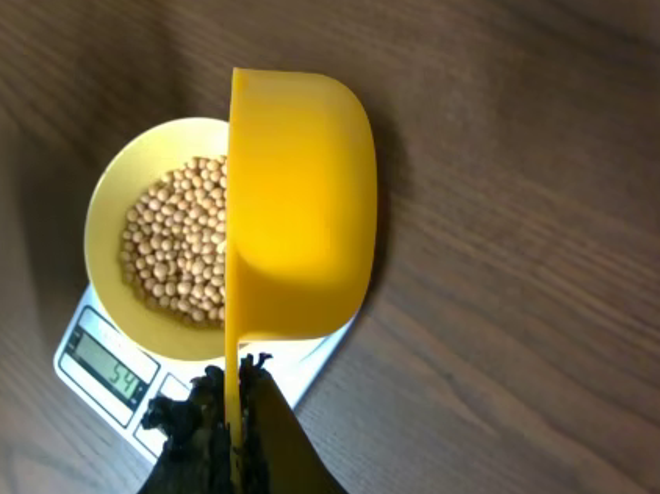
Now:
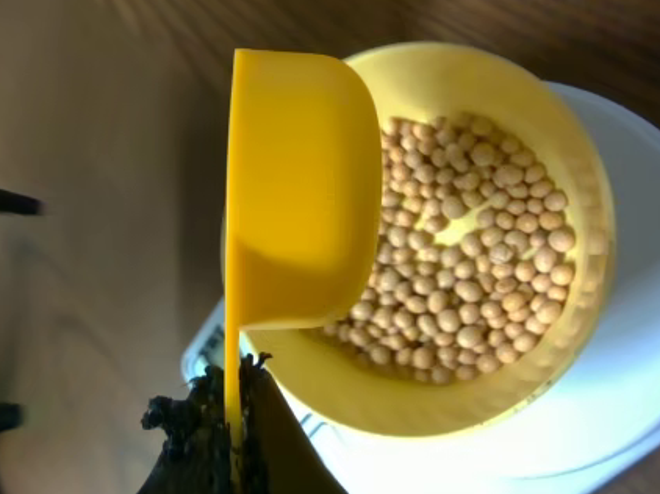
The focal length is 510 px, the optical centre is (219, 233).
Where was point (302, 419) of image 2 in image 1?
[153, 377]
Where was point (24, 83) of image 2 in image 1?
out of view
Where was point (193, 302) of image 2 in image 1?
[51, 314]
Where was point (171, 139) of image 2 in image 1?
[8, 183]
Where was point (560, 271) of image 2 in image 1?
hidden
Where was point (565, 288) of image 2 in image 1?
hidden
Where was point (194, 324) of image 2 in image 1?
[56, 331]
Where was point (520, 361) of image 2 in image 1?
hidden
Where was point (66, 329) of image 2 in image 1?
out of view
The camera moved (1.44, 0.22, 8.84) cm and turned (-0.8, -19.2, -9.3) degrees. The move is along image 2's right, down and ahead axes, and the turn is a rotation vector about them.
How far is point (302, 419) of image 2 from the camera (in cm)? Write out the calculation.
Match in image 1: (153, 377)
Lens distortion: small
Without the rotation = (153, 377) rotated by (0.8, 19.2, 9.3) degrees = (303, 372)
Shift in y = 372 - 419 = -47 px
Pixels from centre = 372 - 233 = 139 px
Depth = (focal length * move down - pixels from centre * move ahead) / shift = (510 * 0.22 - 139 * 8.84) / (-47) = (112.2 - 1228.76) / (-47) = -1116.56 / (-47) = 23.8 cm
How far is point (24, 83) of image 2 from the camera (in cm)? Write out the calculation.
Match in image 1: out of view, so can't triangulate
Depth: about 47.7 cm
